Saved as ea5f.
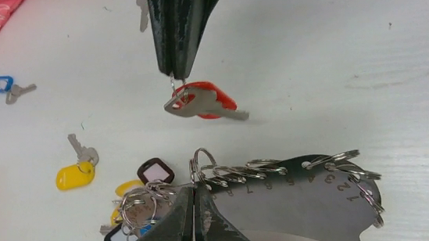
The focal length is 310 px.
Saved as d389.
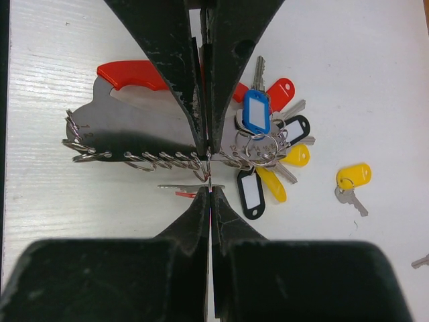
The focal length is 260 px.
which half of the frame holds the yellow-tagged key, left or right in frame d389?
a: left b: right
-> b: right
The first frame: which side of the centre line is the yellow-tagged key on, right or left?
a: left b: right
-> a: left
